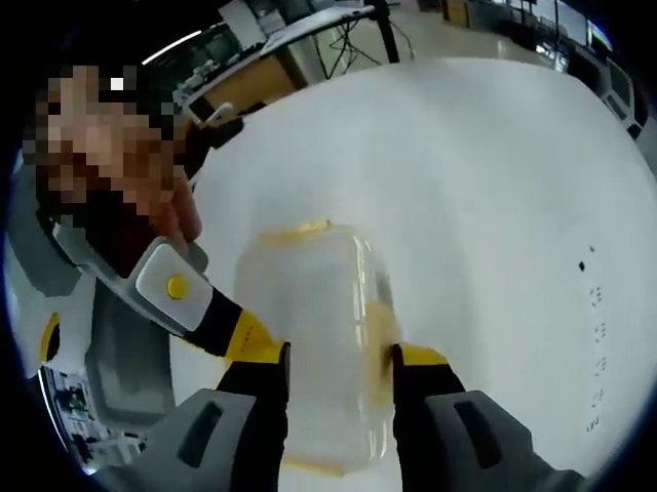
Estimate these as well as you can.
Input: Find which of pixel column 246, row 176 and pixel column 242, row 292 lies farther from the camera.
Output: pixel column 246, row 176
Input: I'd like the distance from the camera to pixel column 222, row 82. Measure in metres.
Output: 1.205
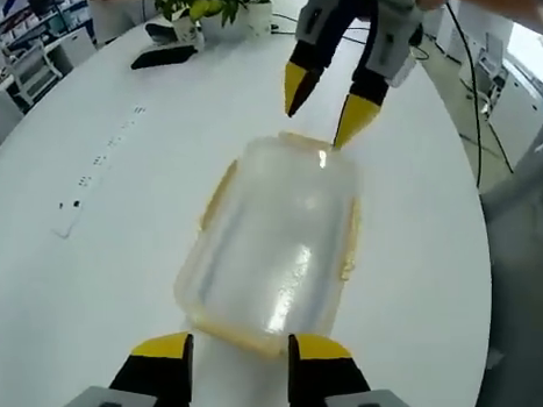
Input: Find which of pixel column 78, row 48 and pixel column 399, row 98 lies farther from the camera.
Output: pixel column 78, row 48
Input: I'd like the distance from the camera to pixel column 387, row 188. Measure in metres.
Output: 0.284
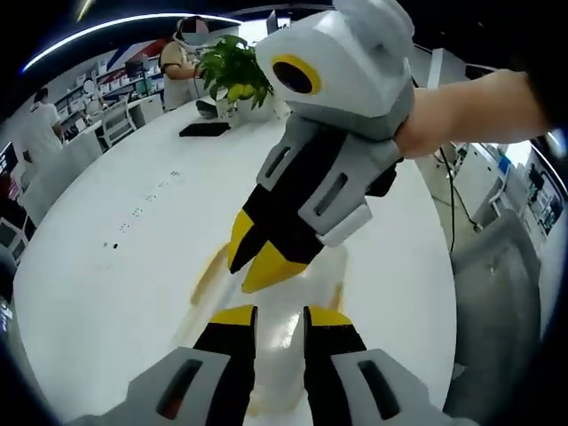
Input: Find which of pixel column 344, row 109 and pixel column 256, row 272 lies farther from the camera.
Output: pixel column 256, row 272
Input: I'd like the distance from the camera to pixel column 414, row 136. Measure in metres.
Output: 0.082
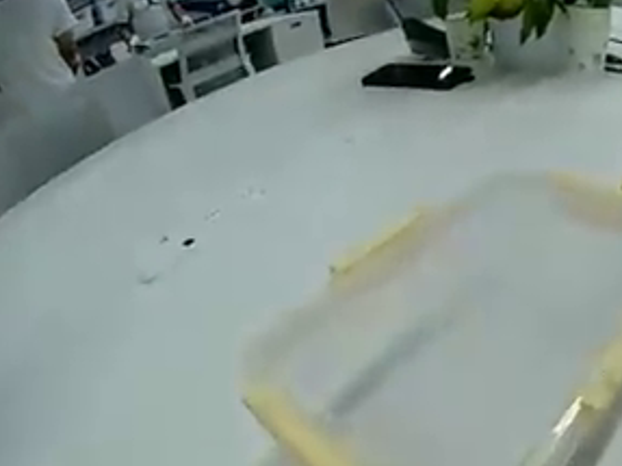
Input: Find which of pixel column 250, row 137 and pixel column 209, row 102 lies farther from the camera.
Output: pixel column 209, row 102
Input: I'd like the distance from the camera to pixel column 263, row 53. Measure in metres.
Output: 3.173
